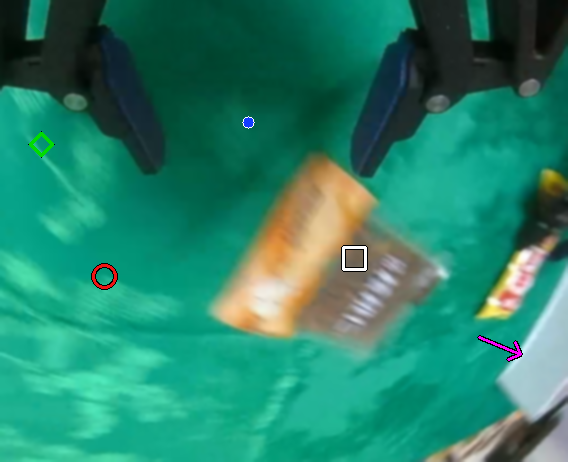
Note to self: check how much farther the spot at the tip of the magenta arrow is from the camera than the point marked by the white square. Depth difference is 8.8 inches.
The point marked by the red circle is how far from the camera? Estimated at 6.1 inches.
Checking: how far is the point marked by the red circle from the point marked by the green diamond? Best guess: 2.9 inches.
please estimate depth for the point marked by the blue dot Maybe 5.9 inches.
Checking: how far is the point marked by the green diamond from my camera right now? Roughly 4.6 inches.
